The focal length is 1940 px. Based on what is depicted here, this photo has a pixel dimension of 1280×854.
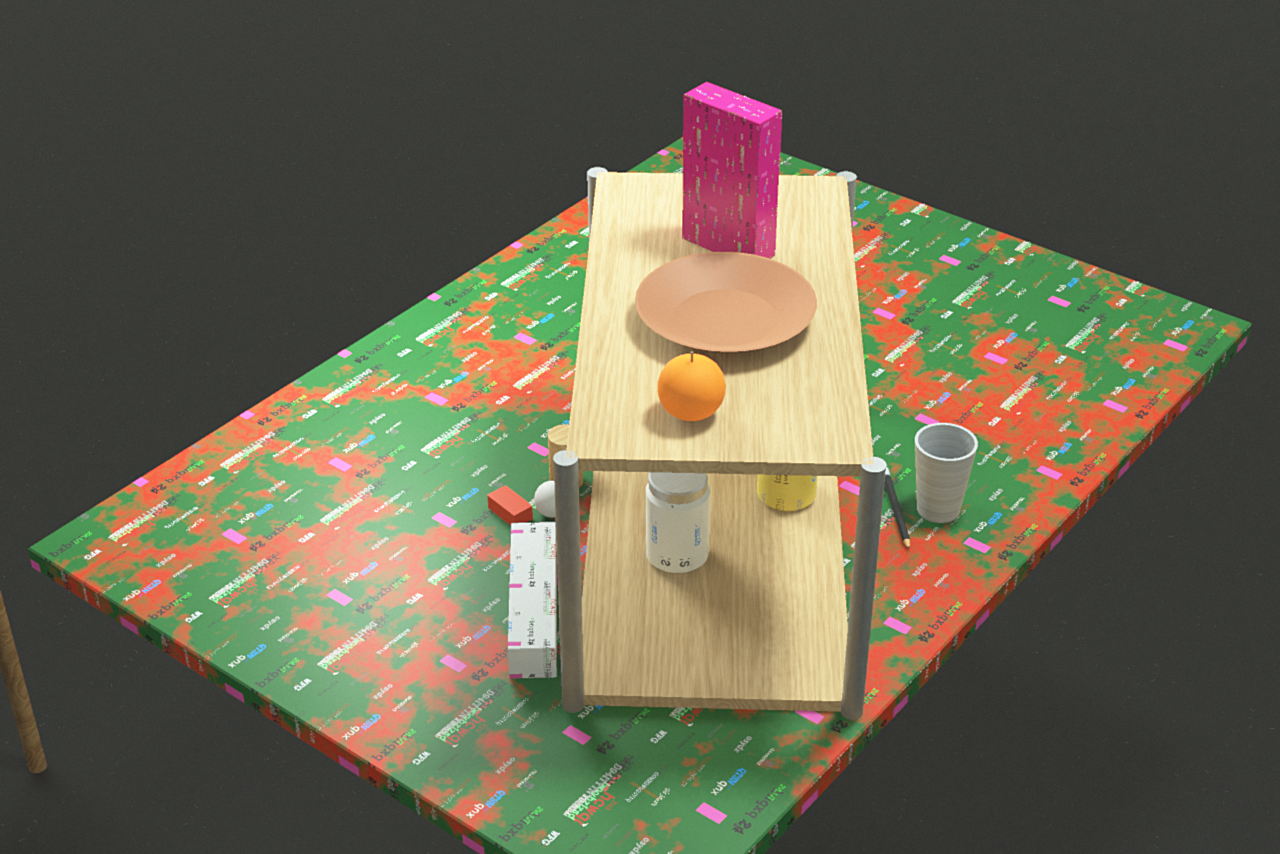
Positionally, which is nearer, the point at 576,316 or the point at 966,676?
the point at 576,316

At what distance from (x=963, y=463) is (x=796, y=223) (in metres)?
0.311

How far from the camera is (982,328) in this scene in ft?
7.938

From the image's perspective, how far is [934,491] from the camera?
2087 mm

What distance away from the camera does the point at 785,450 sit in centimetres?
172.0

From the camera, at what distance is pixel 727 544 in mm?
2067

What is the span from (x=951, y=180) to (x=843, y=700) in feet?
9.390

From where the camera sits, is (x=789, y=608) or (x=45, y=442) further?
(x=45, y=442)

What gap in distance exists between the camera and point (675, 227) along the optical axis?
6.649 feet

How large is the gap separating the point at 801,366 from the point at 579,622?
1.044 ft

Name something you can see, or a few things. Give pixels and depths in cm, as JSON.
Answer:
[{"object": "block", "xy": [510, 506], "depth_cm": 211.2}, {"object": "plate", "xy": [726, 301], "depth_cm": 190.6}]

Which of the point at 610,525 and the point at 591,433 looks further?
the point at 610,525

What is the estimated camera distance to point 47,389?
12.761ft

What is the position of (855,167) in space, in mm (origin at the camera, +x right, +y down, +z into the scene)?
(511, -616, 4604)

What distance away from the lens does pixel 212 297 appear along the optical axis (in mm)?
4159

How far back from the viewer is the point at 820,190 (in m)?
2.087

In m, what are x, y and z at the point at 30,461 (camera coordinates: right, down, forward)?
(-1.163, 0.066, 3.701)

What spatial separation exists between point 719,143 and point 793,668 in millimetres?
522
